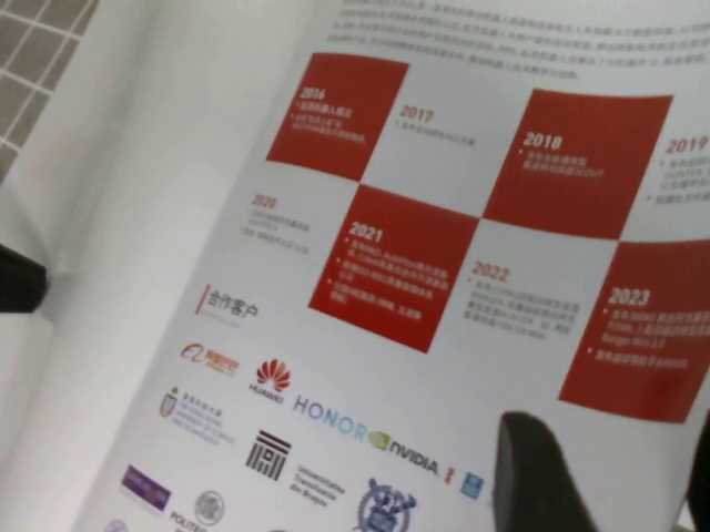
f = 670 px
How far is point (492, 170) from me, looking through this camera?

about 0.224m

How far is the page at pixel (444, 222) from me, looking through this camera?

about 0.225m

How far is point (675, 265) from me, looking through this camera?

about 0.191m

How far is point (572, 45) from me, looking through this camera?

about 0.224m

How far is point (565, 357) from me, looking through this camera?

about 0.196m

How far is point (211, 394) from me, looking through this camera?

about 0.244m

